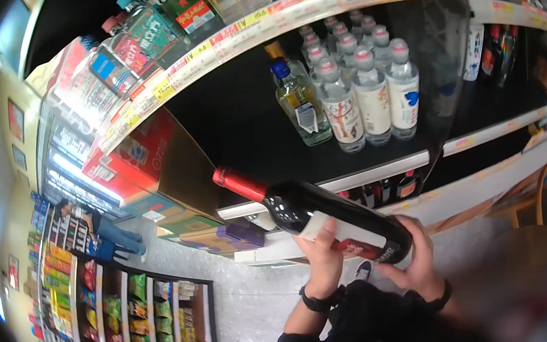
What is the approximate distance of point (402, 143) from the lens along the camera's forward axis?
1.396ft

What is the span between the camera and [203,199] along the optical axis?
0.551 meters

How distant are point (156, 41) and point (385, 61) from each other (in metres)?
0.383

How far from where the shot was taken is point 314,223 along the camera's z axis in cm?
23.6

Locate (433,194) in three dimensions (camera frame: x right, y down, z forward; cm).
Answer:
(54.6, 8.3, 55.3)

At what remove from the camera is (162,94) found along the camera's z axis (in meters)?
0.207

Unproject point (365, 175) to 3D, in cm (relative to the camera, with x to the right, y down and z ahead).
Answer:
(18.9, 1.0, 39.9)

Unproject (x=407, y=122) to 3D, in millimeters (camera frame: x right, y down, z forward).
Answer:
(266, -96, 342)

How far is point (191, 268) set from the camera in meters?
1.994

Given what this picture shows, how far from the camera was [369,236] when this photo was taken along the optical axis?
0.777 feet

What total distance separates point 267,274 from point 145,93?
66.74 inches

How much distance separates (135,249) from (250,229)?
3037 mm

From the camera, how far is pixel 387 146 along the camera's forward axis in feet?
1.426

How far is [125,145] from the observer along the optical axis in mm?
352

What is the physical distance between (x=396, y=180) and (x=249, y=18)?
54.6 cm

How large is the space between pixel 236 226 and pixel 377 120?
52.1cm

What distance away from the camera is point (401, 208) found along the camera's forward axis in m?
0.610

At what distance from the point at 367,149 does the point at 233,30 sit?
403 mm
